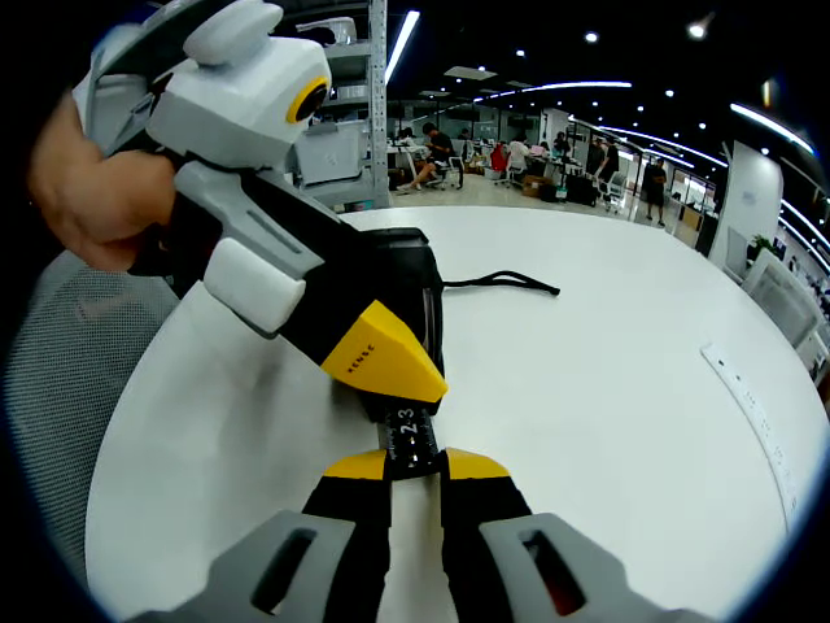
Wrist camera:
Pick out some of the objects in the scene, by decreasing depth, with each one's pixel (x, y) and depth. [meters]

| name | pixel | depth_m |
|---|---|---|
| white office chair | [512, 173] | 4.339 |
| white office chair | [450, 174] | 4.190 |
| white office chair | [616, 184] | 3.936 |
| cardboard box | [532, 184] | 3.928 |
| metal shelf | [362, 101] | 1.539 |
| metal shelf | [361, 190] | 0.846 |

